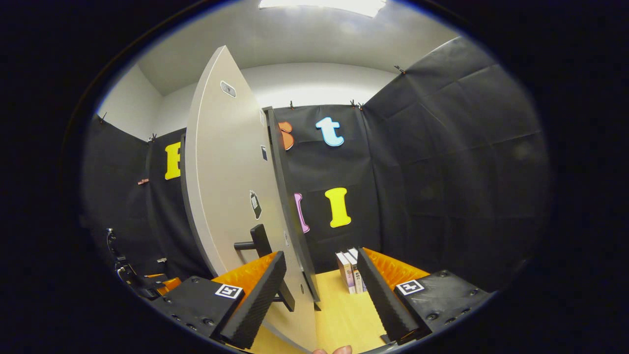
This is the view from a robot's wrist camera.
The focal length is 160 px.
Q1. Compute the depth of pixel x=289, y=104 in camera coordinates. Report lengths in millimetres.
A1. 1072 mm.

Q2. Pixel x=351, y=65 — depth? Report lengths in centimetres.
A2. 133.5 cm.

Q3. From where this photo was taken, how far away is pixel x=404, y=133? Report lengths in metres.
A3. 0.708 m.

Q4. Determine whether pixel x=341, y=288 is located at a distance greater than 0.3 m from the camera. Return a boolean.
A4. True

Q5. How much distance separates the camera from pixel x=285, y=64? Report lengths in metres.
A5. 1.219 m.

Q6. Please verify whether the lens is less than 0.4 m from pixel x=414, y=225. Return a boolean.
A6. False

